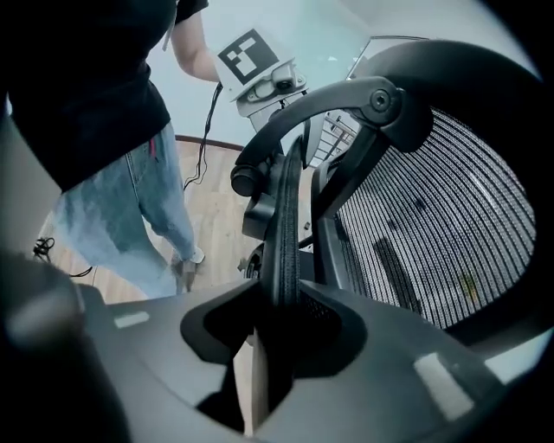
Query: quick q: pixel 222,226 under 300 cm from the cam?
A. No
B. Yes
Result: B
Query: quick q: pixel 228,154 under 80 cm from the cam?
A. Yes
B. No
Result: B
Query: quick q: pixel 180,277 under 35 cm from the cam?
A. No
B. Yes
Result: A
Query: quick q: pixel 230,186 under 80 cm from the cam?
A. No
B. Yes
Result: A
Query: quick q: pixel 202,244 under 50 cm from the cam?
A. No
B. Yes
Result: A
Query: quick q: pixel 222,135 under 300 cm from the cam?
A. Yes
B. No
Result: A
